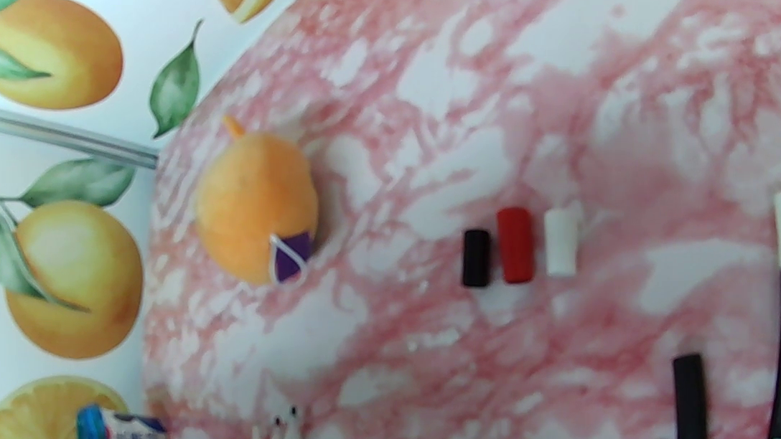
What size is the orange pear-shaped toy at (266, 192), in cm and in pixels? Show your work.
Actual span ≈ 10.5 cm
Edges: (233, 275), (287, 140)
Span in the image = √((287 - 233)² + (275 - 140)²) = 145 px
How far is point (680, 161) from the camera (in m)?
0.176
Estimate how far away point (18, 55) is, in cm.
52.7
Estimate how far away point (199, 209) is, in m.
0.339
